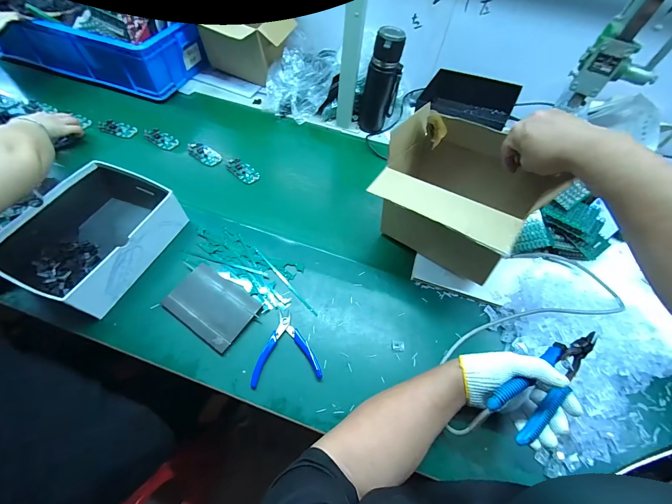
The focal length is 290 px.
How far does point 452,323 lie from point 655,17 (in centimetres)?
59.6

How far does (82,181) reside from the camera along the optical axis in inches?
22.42

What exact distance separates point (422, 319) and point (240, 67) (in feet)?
2.877

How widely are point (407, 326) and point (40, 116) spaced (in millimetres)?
907

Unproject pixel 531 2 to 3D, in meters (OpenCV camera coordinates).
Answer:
(0.441, -0.562, 0.654)

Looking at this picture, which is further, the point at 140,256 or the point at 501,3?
the point at 501,3

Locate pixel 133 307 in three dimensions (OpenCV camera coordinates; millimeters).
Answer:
(-354, 98, 508)

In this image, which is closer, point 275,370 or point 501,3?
point 275,370

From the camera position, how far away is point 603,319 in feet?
1.554

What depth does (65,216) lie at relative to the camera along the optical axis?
555mm

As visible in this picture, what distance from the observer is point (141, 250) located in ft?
1.691

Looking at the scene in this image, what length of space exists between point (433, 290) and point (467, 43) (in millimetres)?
709

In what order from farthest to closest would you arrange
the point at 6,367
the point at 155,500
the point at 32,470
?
the point at 155,500, the point at 6,367, the point at 32,470

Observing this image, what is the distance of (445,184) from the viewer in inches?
22.89

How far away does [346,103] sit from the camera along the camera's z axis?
30.38 inches

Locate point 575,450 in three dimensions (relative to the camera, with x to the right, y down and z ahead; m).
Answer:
(0.355, 0.295, 0.430)

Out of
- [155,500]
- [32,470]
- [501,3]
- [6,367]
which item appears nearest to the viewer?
[32,470]

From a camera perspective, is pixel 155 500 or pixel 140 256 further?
pixel 155 500

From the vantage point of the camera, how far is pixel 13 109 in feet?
2.552

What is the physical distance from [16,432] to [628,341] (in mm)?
946

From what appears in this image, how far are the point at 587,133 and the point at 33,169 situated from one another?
81.3 cm

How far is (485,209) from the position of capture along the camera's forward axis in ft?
1.397

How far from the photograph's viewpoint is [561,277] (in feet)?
1.829
